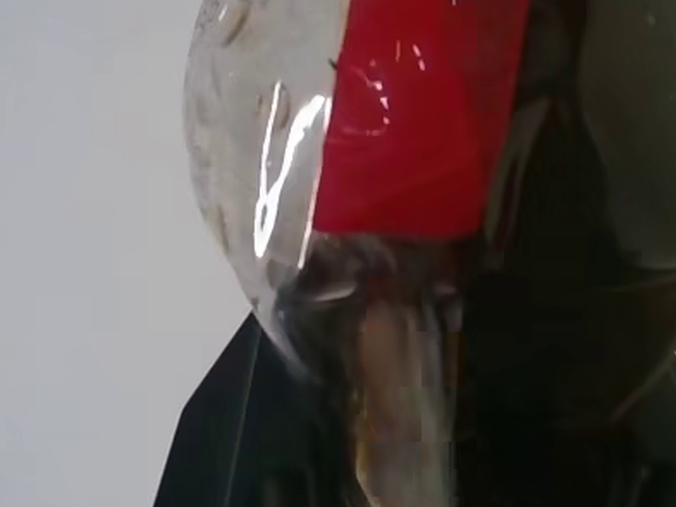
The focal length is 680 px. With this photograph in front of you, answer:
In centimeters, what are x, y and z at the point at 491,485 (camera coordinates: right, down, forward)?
(1.5, 2.3, 6.7)

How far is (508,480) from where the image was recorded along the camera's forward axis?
0.067 meters

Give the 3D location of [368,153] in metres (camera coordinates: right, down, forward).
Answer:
(0.003, -0.009, 0.058)

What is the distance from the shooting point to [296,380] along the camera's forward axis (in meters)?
0.069

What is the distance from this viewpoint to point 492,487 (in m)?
0.067

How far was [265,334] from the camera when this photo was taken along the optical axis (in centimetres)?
7.5

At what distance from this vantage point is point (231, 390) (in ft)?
0.234

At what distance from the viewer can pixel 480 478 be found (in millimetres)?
67

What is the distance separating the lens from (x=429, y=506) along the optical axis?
0.068 m

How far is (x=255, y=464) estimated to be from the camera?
0.210ft

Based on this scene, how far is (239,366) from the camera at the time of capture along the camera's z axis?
0.074 meters
